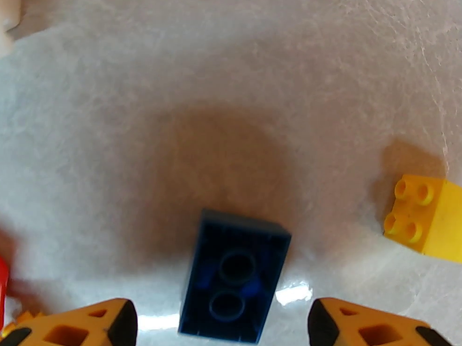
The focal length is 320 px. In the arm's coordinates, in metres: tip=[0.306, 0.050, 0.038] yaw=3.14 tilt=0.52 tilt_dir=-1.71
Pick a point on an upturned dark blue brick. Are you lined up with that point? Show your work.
Upturned dark blue brick: at (236, 272)
Going straight down, the gripper lands at: (218, 290)
Offset right in the picture ≈ 0.006 m
Offset up in the picture ≈ 0.007 m
Picture right, in the arm's axes = (cos(yaw), sin(yaw)) = (cos(3.14), sin(3.14)) = (-1.000, 0.002)
Picture up, in the arm's axes = (-sin(yaw), cos(yaw)) = (-0.002, -1.000)
Move = offset right * picture right + offset up * picture up = 0.006 * (-1.000, 0.002) + 0.007 * (-0.002, -1.000) = (-0.006, -0.007) m
New position = tip + move = (0.306, 0.050) + (-0.006, -0.007) = (0.300, 0.043) m
Length of the move = sqrt((-0.006)^2 + (-0.007)^2) = 0.009 m
Lined up (within 0.02 m)? 0.009 < 0.02, so yes
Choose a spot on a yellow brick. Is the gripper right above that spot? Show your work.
Yellow brick: at (435, 220)
Going straight down, the gripper lands at: (218, 290)
Offset right in the picture ≈ 0.085 m
Offset up in the picture ≈ 0.020 m
Picture right, in the arm's axes = (cos(yaw), sin(yaw)) = (cos(3.14), sin(3.14)) = (-1.000, 0.002)
Picture up, in the arm's axes = (-sin(yaw), cos(yaw)) = (-0.002, -1.000)
Move = offset right * picture right + offset up * picture up = 0.085 * (-1.000, 0.002) + 0.020 * (-0.002, -1.000) = (-0.085, -0.020) m
New position = tip + move = (0.306, 0.050) + (-0.085, -0.020) = (0.221, 0.030) m
Length of the move = sqrt((-0.085)^2 + (-0.020)^2) = 0.087 m
Lined up (within 0.02 m)? 0.087 >= 0.02, so no
